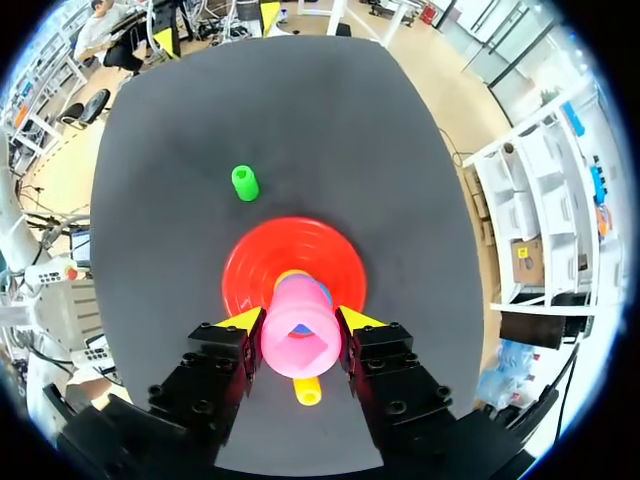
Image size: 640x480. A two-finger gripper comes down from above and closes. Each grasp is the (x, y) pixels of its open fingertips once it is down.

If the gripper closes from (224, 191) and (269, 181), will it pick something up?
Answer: Yes

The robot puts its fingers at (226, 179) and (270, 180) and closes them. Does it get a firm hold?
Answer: Yes

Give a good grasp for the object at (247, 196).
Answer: [[229, 195], [264, 179]]

